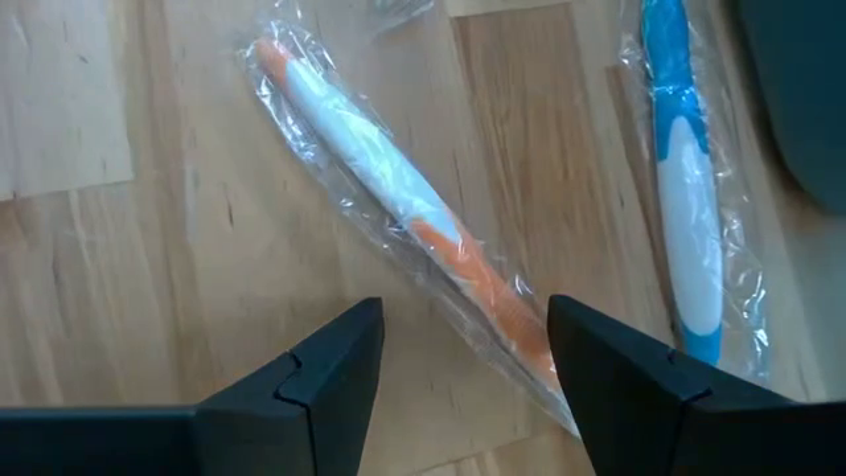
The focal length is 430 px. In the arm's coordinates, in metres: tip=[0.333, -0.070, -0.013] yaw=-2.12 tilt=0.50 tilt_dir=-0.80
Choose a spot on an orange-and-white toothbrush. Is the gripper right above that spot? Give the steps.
Orange-and-white toothbrush: at (423, 238)
Where the gripper would land: (473, 312)
Gap right in the image ~ -0.015 m
Gap up in the image ~ 0.018 m
Image right, in the arm's axes = (cos(yaw), sin(yaw)) = (cos(-2.12), sin(-2.12)) = (-0.522, -0.853)
Image up, in the arm's axes = (-sin(yaw), cos(yaw)) = (0.853, -0.522)
Move = gap right * image right + gap up * image up = -0.015 * (-0.522, -0.853) + 0.018 * (0.853, -0.522) = (0.023, 0.003) m
Target = tip + move = (0.333, -0.070) + (0.023, 0.003) = (0.356, -0.067) m
Length of the move = sqrt(0.023**2 + 0.003**2) = 0.023 m
Lined up (within 0.02 m)? 0.023 >= 0.02, so no
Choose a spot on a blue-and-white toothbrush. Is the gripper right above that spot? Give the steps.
Blue-and-white toothbrush: at (688, 212)
Where the gripper would land: (473, 312)
Gap right in the image ~ 0.057 m
Gap up in the image ~ 0.026 m
Image right, in the arm's axes = (cos(yaw), sin(yaw)) = (cos(-2.12), sin(-2.12)) = (-0.522, -0.853)
Image up, in the arm's axes = (-sin(yaw), cos(yaw)) = (0.853, -0.522)
Move = gap right * image right + gap up * image up = 0.057 * (-0.522, -0.853) + 0.026 * (0.853, -0.522) = (-0.008, -0.062) m
Target = tip + move = (0.333, -0.070) + (-0.008, -0.062) = (0.325, -0.132) m
Length of the move = sqrt((-0.008)**2 + (-0.062)**2) = 0.063 m
Lined up (within 0.02 m)? 0.063 >= 0.02, so no
